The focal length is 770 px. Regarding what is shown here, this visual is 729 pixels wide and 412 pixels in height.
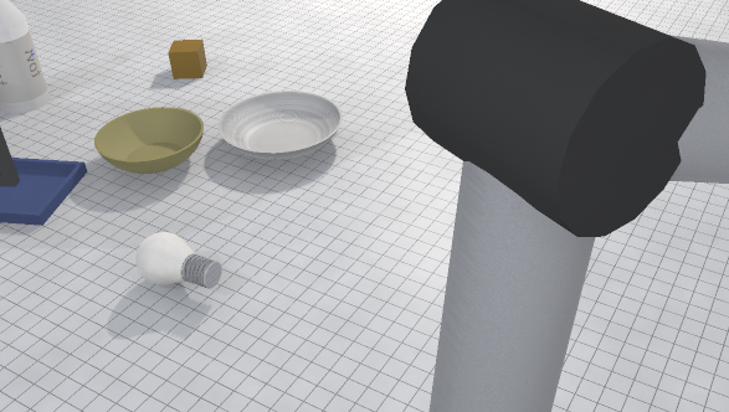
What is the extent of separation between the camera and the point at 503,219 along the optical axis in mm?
256

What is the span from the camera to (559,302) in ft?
0.895

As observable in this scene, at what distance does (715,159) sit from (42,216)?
27.97 inches

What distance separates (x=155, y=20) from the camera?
4.061ft

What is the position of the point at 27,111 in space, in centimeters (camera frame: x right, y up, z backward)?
(-43.0, 12.2, -100.6)

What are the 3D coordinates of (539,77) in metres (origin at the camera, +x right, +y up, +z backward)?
(0.051, 0.037, -0.220)

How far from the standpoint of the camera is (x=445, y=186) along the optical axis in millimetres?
834

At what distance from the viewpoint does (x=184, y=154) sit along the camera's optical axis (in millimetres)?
854

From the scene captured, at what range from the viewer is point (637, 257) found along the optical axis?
726mm

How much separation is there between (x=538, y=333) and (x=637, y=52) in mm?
114

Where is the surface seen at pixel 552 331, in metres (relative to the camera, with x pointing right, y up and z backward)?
(0.069, -0.046, -0.280)

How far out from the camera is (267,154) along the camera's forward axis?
0.849 meters

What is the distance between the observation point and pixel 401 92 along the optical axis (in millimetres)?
1012

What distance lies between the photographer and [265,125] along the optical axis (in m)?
0.945
